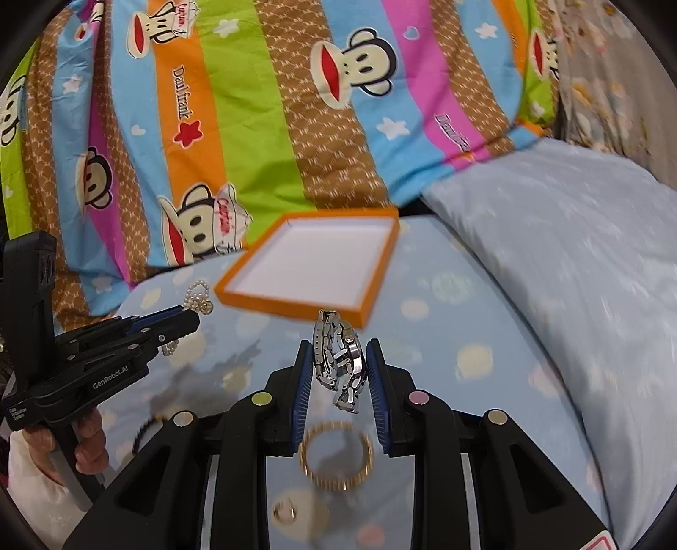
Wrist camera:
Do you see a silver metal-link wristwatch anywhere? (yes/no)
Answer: yes
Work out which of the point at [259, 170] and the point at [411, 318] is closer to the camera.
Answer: the point at [411, 318]
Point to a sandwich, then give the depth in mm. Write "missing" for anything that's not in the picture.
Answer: missing
